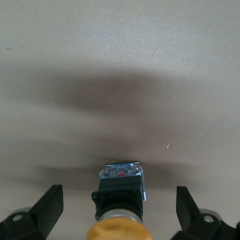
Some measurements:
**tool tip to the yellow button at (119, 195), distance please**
Distance from the claw tips to the yellow button at (119, 195) is estimated at 32 millimetres.

